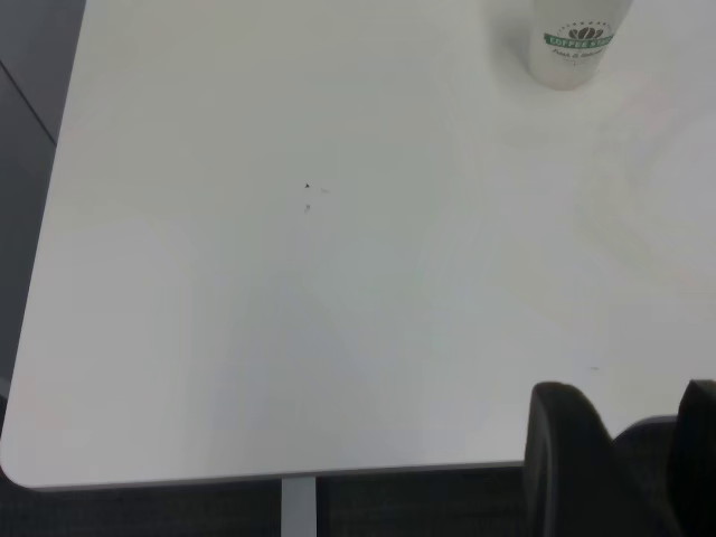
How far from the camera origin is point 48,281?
54.3 cm

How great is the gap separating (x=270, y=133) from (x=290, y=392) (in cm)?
23.5

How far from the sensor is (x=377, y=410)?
48.5 cm

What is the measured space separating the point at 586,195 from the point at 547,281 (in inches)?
3.40

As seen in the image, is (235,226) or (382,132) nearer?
(235,226)

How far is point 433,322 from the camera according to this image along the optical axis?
0.513 metres

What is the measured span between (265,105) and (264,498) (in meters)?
0.835

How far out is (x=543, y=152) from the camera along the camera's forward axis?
57.7 cm

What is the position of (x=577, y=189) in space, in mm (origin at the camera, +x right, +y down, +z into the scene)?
(172, -71, 560)

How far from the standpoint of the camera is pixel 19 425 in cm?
49.2

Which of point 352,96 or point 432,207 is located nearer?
point 432,207

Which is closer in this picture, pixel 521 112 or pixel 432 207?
pixel 432 207

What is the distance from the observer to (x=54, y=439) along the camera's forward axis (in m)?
0.487

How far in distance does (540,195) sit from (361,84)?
0.625ft

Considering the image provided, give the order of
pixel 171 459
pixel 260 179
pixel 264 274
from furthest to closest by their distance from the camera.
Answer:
1. pixel 260 179
2. pixel 264 274
3. pixel 171 459

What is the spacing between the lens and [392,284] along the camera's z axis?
52.8 cm

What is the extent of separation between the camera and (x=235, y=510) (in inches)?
48.30

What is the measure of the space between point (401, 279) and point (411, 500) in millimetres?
787

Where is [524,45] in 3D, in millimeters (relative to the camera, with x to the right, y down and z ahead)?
(145, -212, 631)

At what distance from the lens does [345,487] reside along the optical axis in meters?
1.226

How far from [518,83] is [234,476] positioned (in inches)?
16.02

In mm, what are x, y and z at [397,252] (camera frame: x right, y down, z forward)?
(25, -19, 541)

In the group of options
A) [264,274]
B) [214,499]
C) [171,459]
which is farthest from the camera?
[214,499]
